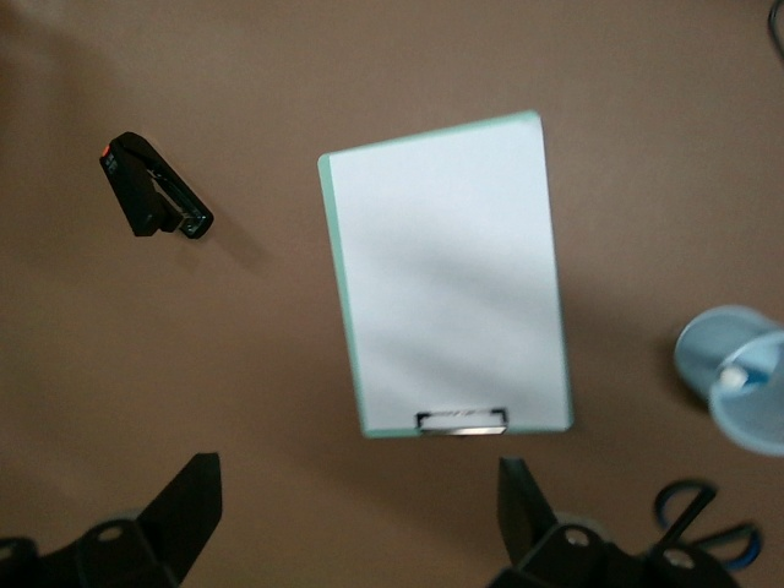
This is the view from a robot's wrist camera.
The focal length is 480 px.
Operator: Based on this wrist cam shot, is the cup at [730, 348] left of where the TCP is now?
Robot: no
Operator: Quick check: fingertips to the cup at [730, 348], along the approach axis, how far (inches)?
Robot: 7.0in ahead.
